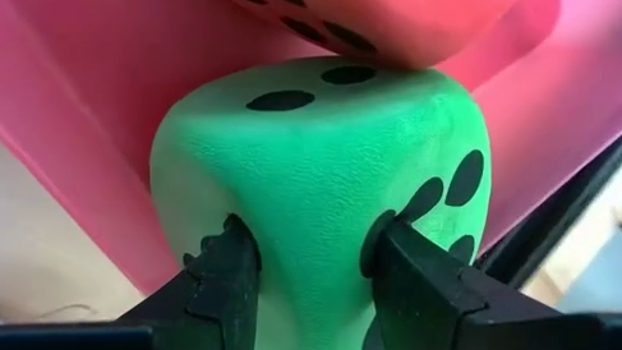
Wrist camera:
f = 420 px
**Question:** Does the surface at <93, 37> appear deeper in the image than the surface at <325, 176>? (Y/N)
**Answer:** Y.

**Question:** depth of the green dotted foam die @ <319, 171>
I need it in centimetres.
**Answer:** 8.3

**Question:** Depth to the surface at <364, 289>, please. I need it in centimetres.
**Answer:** 9.4

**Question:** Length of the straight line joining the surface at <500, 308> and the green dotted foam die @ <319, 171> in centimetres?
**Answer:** 3.8

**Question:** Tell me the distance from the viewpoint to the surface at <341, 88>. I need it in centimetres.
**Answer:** 10.1

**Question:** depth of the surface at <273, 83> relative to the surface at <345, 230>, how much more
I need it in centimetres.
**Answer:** 2.4

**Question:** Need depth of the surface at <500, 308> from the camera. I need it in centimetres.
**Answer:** 6.3

